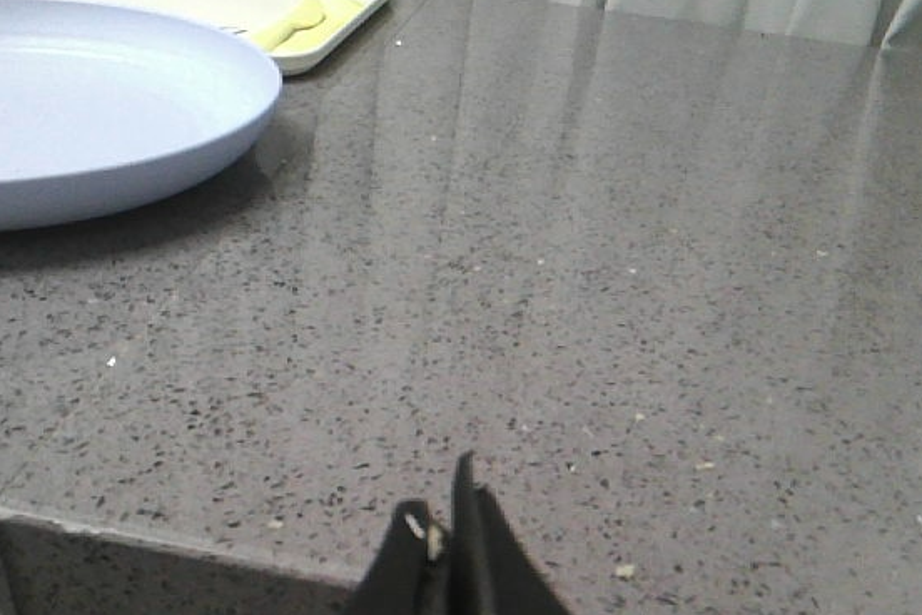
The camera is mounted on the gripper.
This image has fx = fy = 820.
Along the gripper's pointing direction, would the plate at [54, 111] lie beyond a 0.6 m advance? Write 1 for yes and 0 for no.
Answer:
0
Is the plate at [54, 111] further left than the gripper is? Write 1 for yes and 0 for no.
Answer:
1
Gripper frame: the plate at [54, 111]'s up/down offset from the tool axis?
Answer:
up by 0.034 m
